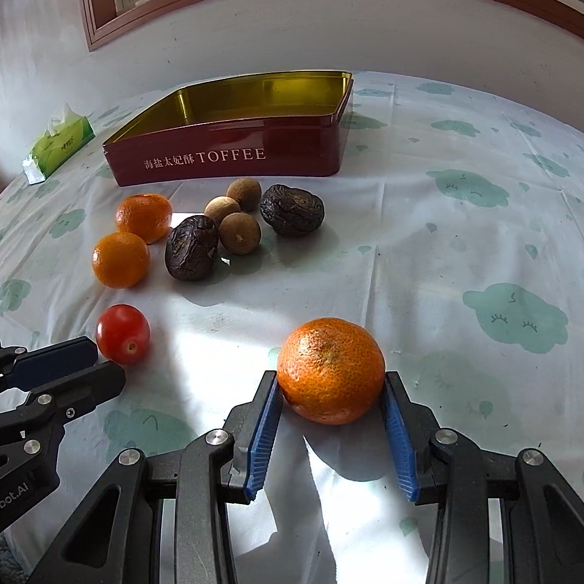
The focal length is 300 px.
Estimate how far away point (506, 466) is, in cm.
6.5
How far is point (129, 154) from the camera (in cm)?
20.6
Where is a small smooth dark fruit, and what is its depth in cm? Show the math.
Position in the image: (240, 231)
Opposite edges: (225, 248), (254, 219)
Size in the image = √((254 - 225)² + (248 - 219)²) = 41 px
Real size ≈ 2.3 cm
Distance = focal length · real size / size in the image = 300 · 2.3 / 41 = 16.8 cm
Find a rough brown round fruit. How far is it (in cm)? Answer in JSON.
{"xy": [191, 245], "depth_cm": 14.7}
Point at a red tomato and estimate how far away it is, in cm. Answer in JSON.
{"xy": [121, 329], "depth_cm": 12.1}
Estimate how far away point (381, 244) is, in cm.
17.7
